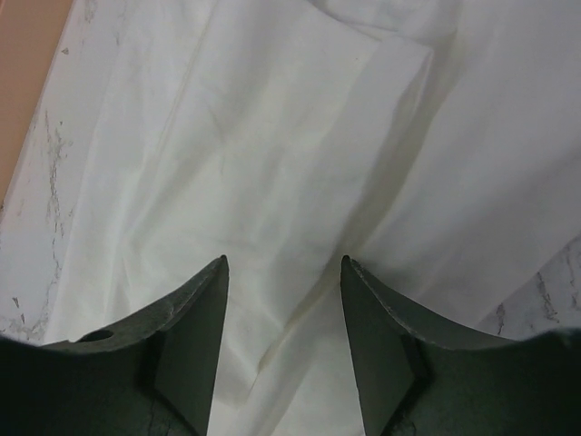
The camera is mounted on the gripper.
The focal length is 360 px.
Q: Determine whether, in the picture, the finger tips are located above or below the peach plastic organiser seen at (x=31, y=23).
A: below
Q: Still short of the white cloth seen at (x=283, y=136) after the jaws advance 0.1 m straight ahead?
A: no
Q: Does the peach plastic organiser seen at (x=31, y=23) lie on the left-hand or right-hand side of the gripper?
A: left
